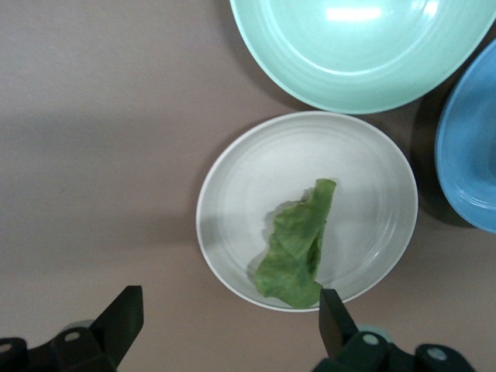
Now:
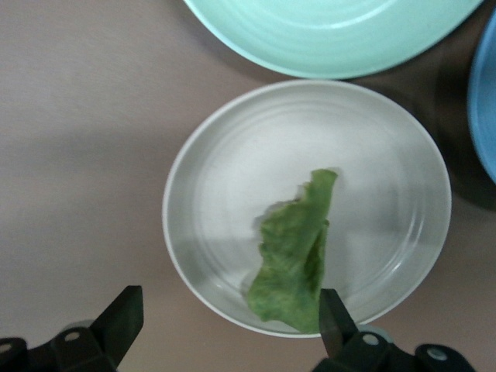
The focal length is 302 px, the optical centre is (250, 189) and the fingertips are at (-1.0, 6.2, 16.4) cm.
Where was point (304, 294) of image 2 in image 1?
[304, 275]
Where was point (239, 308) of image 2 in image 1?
[244, 285]
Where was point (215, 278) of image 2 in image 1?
[228, 259]
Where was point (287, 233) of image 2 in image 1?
[295, 226]
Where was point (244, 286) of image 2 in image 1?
[250, 268]
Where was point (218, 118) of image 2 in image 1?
[253, 133]
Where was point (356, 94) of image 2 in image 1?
[359, 126]
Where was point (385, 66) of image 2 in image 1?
[383, 109]
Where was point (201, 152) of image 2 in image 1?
[233, 156]
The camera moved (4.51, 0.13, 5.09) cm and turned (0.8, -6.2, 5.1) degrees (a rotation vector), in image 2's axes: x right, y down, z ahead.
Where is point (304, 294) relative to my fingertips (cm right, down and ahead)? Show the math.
Match in image 1: (304, 275)
Lens distortion: small
Without the rotation = (304, 275) rotated by (-0.8, 6.2, -5.1) degrees = (347, 275)
Disparity in x = 347 - 304 = 43 px
Pixels from centre = 347 - 250 = 97 px
Depth = (focal length * move right - pixels from centre * move ahead) / disparity = (302 * 4.51 - 97 * 5.09) / 43 = (1362.02 - 493.73) / 43 = 868.29 / 43 = 20.2 cm
Right of the camera = (x - centre x) * depth / focal length = (304 - 250) * 20.2 / 302 = 3.6 cm
Down from the camera = (y - centre y) * depth / focal length = (294 - 189) * 20.2 / 302 = 7.0 cm
From the fingertips = (right, down, depth) - fingertips = (3.6, 7.0, 20.2) - (-1.0, 6.2, 16.4) = (4.6, 0.8, 3.8) cm
Between the fingers? no
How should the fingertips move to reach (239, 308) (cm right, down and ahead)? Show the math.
Match in image 1: (244, 285)
Lens distortion: small
Without the rotation = (244, 285) rotated by (-0.8, 6.2, -5.1) degrees = (286, 289)
Disparity in x = 286 - 239 = 47 px
Pixels from centre = 286 - 250 = 36 px
Depth = (focal length * move right - pixels from centre * move ahead) / disparity = (302 * 4.51 - 36 * 5.09) / 47 = (1362.02 - 183.24) / 47 = 1178.78 / 47 = 25.1 cm
Right of the camera = (x - centre x) * depth / focal length = (239 - 250) * 25.1 / 302 = -0.9 cm
Down from the camera = (y - centre y) * depth / focal length = (308 - 189) * 25.1 / 302 = 9.9 cm
From the fingertips = (right, down, depth) - fingertips = (-0.9, 9.9, 25.1) - (-1.0, 6.2, 16.4) = (0.1, 3.7, 8.7) cm
Between the fingers? no
